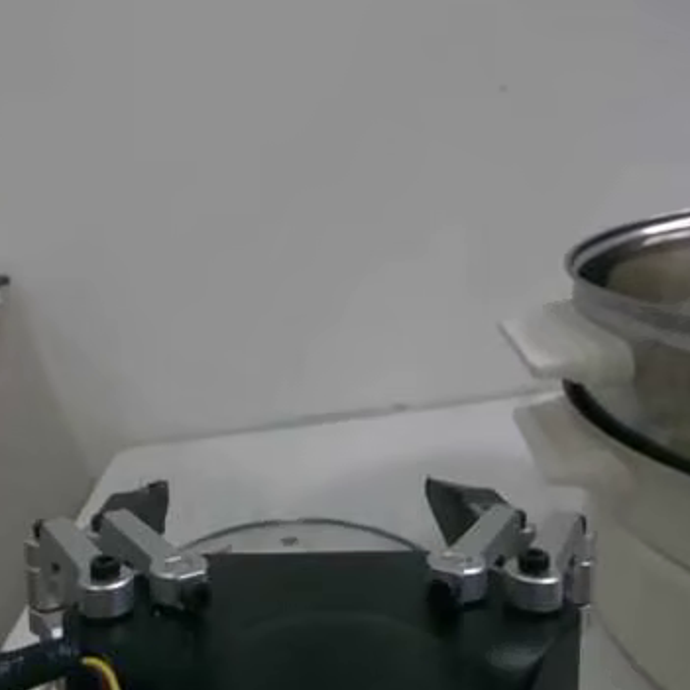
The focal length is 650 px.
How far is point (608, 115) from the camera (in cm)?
62.5
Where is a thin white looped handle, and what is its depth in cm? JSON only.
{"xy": [567, 350], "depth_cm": 31.6}
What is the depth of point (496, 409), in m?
0.695
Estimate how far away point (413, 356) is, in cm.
71.8
